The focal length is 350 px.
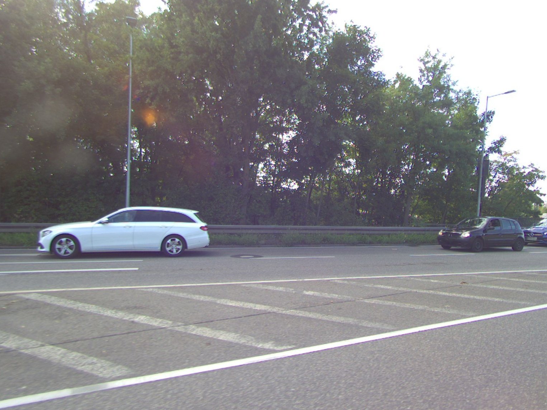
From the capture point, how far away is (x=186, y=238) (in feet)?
35.4

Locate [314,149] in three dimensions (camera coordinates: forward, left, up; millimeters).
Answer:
(16484, -1902, 2459)

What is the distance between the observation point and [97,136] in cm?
1529

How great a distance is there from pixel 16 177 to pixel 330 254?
16466mm

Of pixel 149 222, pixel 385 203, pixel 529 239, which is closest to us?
pixel 149 222

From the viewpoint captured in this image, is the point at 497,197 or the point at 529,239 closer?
the point at 529,239

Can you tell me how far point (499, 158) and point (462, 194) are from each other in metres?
4.01

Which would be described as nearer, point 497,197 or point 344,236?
point 344,236

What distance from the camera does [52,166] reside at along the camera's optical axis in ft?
52.0

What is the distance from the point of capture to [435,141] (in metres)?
18.9

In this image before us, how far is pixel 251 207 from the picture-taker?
61.3ft

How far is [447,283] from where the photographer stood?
7308 millimetres

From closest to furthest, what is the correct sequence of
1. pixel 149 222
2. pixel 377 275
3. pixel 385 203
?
1. pixel 377 275
2. pixel 149 222
3. pixel 385 203

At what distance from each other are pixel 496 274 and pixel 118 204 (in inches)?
608

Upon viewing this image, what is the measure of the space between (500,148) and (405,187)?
13.0 meters

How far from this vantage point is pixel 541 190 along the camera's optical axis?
31.2 metres

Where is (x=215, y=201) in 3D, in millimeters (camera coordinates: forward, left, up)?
(18640, 3078, 185)

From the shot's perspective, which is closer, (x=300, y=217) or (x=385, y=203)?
(x=300, y=217)

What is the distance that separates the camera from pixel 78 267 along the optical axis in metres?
7.94

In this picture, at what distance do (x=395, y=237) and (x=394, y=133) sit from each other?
5.76m

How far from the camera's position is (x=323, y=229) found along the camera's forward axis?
15.9 m

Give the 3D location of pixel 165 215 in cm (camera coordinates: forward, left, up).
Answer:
(1064, 328, -29)

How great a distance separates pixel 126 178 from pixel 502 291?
47.4 feet
